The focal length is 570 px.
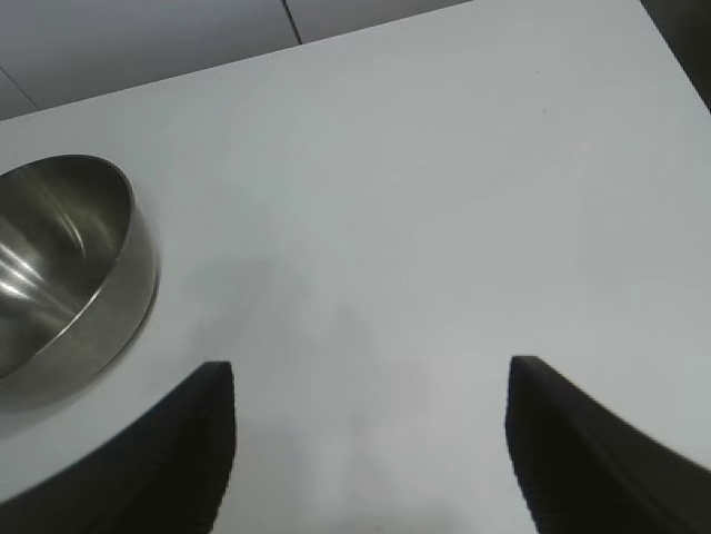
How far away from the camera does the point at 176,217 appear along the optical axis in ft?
1.33

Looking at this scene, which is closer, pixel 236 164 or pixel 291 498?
pixel 291 498

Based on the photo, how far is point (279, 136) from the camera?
433 mm

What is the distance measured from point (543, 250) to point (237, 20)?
380 mm

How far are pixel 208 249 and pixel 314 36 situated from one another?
27.8cm

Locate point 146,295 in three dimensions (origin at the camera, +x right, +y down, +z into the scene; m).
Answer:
(-0.127, 0.024, 0.341)

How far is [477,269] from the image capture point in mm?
319

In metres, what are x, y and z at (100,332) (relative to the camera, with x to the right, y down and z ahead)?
(-0.137, 0.041, 0.305)

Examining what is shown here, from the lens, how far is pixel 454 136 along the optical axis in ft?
1.27

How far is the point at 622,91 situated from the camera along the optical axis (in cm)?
37.5

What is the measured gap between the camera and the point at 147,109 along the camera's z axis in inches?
19.64

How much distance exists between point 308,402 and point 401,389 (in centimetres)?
4.9

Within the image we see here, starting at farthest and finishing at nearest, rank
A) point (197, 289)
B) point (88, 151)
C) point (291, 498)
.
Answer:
point (88, 151), point (197, 289), point (291, 498)

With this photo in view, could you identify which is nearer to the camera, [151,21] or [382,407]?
[382,407]

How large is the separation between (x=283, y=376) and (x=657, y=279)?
0.20m

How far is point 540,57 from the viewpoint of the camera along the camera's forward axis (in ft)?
1.36

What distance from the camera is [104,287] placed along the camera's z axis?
0.969 feet

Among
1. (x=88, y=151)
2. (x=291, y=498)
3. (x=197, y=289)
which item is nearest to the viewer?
(x=291, y=498)

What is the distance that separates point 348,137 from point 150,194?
15.4 cm

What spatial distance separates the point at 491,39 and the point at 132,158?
298 millimetres

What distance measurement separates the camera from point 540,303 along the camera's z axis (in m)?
0.30

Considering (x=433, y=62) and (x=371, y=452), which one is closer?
(x=371, y=452)

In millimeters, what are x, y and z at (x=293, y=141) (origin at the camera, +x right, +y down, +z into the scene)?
(-49, -84, 424)
